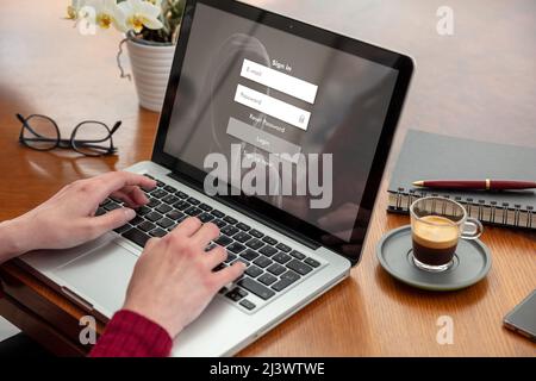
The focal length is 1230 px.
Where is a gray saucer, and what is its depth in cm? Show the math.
Location: (444, 280)
Opposite edges: (376, 254), (488, 270)
Size in the image = √((488 - 376)² + (270 - 254)²) = 113 px
Real size ≈ 12.7 cm
Depth = focal length × real size / size in the image = 1230 × 12.7 / 113 = 138.2 cm
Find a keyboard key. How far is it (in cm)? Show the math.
Location: (256, 288)
Opposite edges: (241, 280), (273, 295)
Size in the image = √((273 - 241)² + (295 - 280)²) = 35 px
Real size ≈ 3.8 cm
Depth = focal length × real size / size in the image = 1230 × 3.8 / 35 = 133.5 cm
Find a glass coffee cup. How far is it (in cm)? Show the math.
Location: (440, 231)
Opposite edges: (424, 269), (452, 200)
Size in the image = √((452 - 424)² + (269 - 200)²) = 74 px
Real size ≈ 8.2 cm
Depth = focal length × real size / size in the image = 1230 × 8.2 / 74 = 136.3 cm
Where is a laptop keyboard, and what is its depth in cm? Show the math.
Location: (234, 239)
Opposite edges: (107, 199), (298, 280)
Size in the image = √((298 - 107)² + (280 - 199)²) = 207 px
Real size ≈ 23.3 cm
Depth = focal length × real size / size in the image = 1230 × 23.3 / 207 = 138.4 cm
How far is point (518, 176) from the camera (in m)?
1.501
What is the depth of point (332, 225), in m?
1.383
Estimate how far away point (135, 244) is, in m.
1.395
